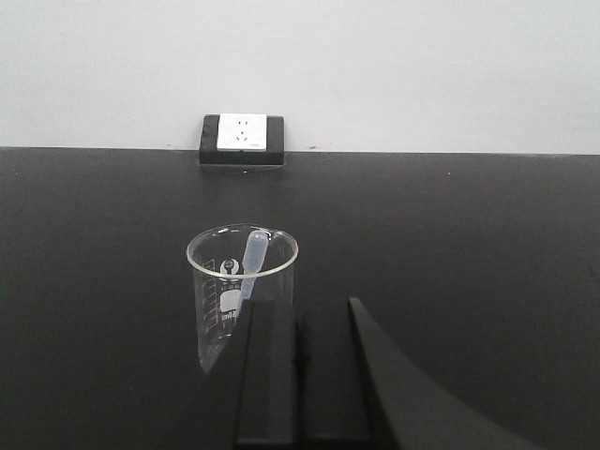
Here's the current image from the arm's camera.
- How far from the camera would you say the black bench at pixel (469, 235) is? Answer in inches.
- About 21.7in.
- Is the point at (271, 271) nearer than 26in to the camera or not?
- Yes
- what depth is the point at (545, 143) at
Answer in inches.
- 34.5in, roughly.
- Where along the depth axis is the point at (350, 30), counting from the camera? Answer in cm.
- It's 79.2cm away.
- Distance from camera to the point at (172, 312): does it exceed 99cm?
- No
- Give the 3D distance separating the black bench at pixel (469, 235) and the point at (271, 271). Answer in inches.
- Best guess: 13.4in.
